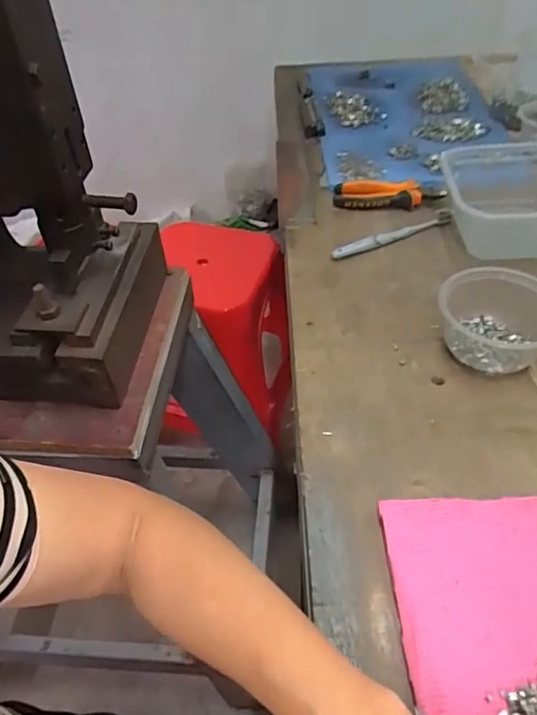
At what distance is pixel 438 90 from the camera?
958 mm

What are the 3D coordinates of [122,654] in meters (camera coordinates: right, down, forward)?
(-0.230, 0.470, 0.841)

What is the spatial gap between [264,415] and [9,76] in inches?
35.85

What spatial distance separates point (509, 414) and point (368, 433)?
131 millimetres

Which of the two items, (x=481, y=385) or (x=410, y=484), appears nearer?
(x=410, y=484)

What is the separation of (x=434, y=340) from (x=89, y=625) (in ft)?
2.922

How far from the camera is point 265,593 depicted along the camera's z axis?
1.057ft

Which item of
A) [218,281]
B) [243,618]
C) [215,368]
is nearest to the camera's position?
[243,618]

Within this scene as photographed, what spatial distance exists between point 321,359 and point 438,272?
0.201 m

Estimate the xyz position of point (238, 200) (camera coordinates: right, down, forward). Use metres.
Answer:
(-0.091, -0.479, 1.626)

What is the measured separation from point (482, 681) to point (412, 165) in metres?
0.678

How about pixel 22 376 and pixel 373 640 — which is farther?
pixel 22 376

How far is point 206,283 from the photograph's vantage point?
3.511 ft

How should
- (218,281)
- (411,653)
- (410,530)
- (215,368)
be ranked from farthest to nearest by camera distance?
(218,281) → (215,368) → (410,530) → (411,653)

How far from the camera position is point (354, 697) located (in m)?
0.279

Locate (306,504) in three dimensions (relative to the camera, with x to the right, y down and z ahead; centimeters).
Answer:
(3.1, 12.0, 43.4)

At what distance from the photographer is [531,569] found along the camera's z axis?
38.0 centimetres

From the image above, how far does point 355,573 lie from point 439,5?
0.867m

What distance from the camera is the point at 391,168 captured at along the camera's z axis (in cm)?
77.3

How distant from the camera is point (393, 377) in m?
0.523

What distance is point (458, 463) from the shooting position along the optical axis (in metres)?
0.450

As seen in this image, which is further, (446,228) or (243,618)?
(446,228)

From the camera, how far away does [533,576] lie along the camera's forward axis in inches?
14.83
